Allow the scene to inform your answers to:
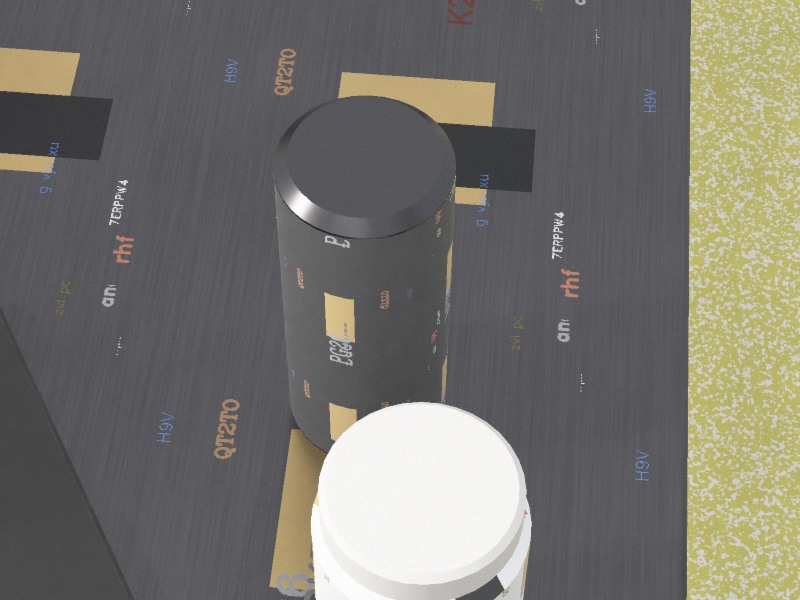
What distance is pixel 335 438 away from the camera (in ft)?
2.14

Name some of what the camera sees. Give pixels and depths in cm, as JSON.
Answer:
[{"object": "can", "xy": [364, 260], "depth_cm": 56.7}]

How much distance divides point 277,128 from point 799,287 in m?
0.86

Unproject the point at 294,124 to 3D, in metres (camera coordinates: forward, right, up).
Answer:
(0.580, -0.031, 0.051)

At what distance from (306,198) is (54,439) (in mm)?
154

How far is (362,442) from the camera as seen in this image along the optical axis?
0.54 m

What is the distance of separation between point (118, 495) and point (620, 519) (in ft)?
0.55

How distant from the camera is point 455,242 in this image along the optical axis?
72.0 cm

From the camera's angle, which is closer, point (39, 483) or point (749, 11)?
point (39, 483)

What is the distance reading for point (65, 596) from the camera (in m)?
0.63

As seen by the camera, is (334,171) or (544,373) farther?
(544,373)

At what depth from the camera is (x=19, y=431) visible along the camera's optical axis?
663 millimetres

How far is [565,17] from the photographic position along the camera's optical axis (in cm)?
78.4

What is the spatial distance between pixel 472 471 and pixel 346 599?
4.9 cm

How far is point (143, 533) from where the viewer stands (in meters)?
0.65

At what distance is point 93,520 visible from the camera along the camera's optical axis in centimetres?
64.5

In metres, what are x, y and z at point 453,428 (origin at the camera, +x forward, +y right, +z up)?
(0.547, 0.015, -0.036)
